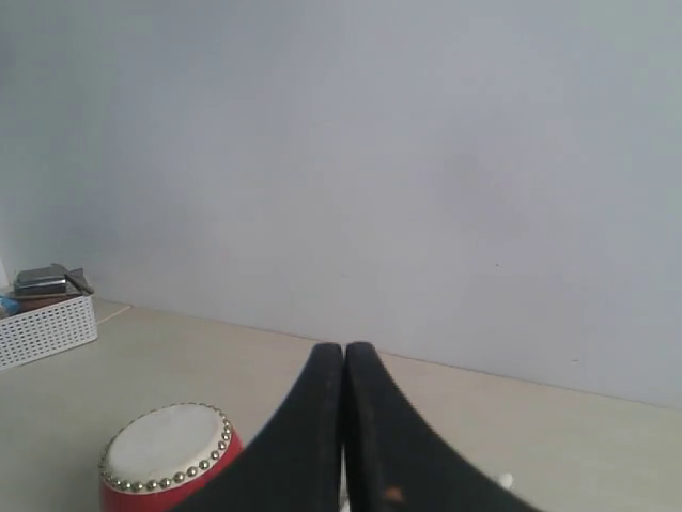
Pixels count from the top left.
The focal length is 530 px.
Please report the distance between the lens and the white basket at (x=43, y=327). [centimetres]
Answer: From where the picture was taken, the white basket at (x=43, y=327) is about 91.0 centimetres away.
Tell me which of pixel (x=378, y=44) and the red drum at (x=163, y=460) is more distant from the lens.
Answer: As for pixel (x=378, y=44) and the red drum at (x=163, y=460), the farther away is pixel (x=378, y=44).
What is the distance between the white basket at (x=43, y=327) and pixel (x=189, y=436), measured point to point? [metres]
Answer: The white basket at (x=43, y=327) and pixel (x=189, y=436) sit about 0.543 metres from each other.
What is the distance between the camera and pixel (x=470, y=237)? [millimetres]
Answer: Pixel (x=470, y=237) lies at roughly 664 millimetres from the camera.
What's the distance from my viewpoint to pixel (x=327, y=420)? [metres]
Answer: Along the camera's viewing axis, pixel (x=327, y=420) is 0.085 metres out.
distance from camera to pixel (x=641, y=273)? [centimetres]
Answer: Pixel (x=641, y=273) lies at roughly 58.4 centimetres from the camera.
